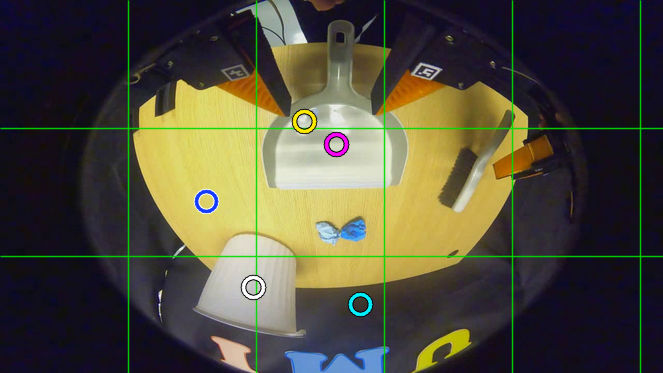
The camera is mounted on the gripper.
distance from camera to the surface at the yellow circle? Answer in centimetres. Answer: 20.7 centimetres
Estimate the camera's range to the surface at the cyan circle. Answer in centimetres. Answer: 41.4 centimetres
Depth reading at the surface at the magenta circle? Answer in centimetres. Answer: 22.4 centimetres
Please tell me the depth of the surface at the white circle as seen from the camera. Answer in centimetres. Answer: 19.6 centimetres
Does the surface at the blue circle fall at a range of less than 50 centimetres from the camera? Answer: yes
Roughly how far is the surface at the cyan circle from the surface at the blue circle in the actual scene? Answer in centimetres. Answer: 57.5 centimetres
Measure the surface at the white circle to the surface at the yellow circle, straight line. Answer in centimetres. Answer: 30.0 centimetres
